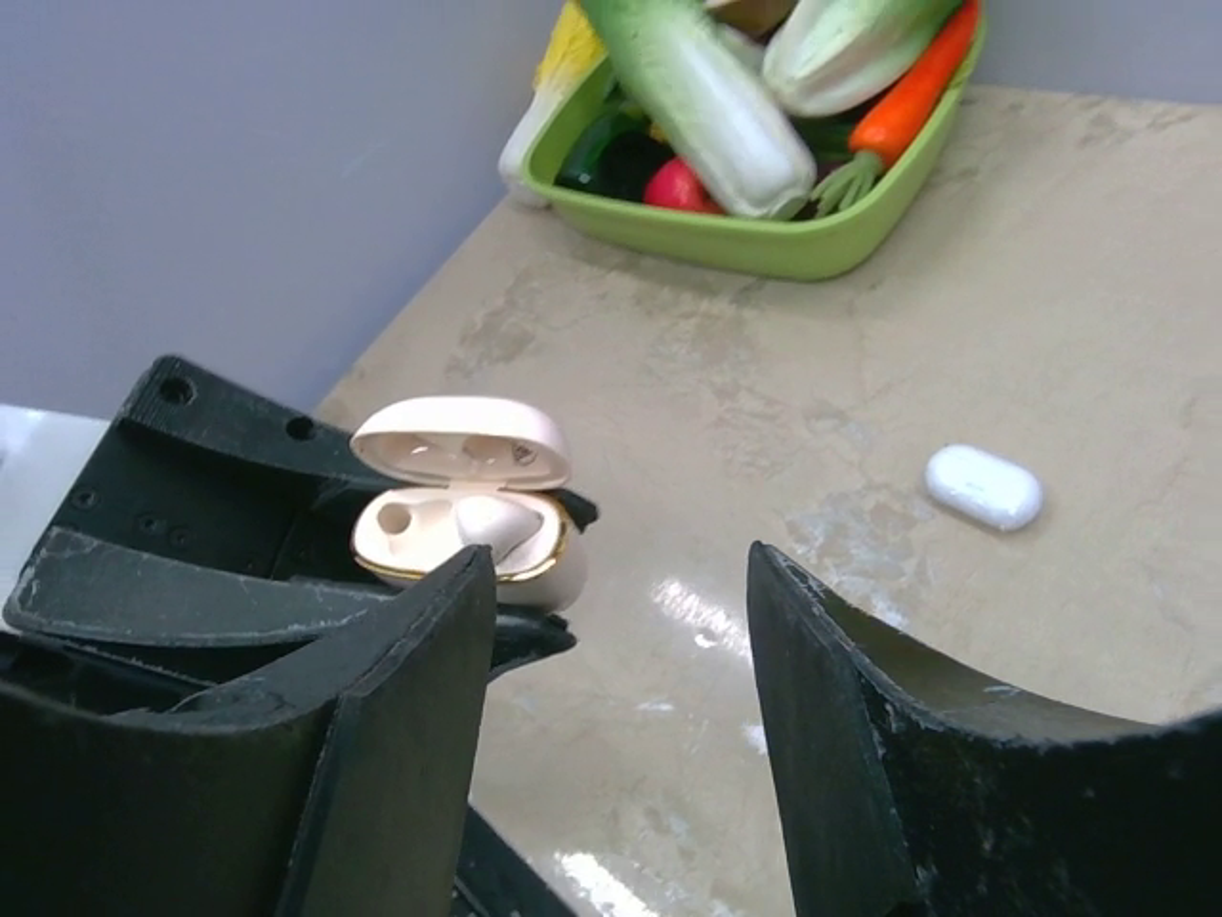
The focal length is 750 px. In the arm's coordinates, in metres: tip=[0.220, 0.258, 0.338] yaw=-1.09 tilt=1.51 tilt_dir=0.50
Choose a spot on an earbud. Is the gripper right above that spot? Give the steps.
Earbud: at (499, 524)
Going straight down, the gripper lands at: (846, 842)
Gap right in the picture ≈ -0.027 m
Gap up in the picture ≈ 0.014 m
Picture right, in the arm's axes = (cos(yaw), sin(yaw)) = (cos(-1.09), sin(-1.09)) = (0.462, -0.887)
Picture up, in the arm's axes = (-sin(yaw), cos(yaw)) = (0.887, 0.462)
Move = gap right · picture right + gap up · picture up = -0.027 · (0.462, -0.887) + 0.014 · (0.887, 0.462) = (0.000, 0.030) m
New position = tip + move = (0.220, 0.258) + (0.000, 0.030) = (0.220, 0.288) m
Distance to move = √(0.000² + 0.030²) = 0.030 m
Lined up (within 0.02 m)? 0.030 ≥ 0.02, so no
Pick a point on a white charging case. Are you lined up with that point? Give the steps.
White charging case: at (461, 447)
Going straight down, the gripper lands at: (846, 842)
Gap right in the picture ≈ -0.034 m
Gap up in the picture ≈ 0.030 m
Picture right, in the arm's axes = (cos(yaw), sin(yaw)) = (cos(-1.09), sin(-1.09)) = (0.462, -0.887)
Picture up, in the arm's axes = (-sin(yaw), cos(yaw)) = (0.887, 0.462)
Move = gap right · picture right + gap up · picture up = -0.034 · (0.462, -0.887) + 0.030 · (0.887, 0.462) = (0.011, 0.044) m
New position = tip + move = (0.220, 0.258) + (0.011, 0.044) = (0.231, 0.302) m
Distance to move = √(0.011² + 0.044²) = 0.045 m
Lined up (within 0.02 m)? 0.045 ≥ 0.02, so no
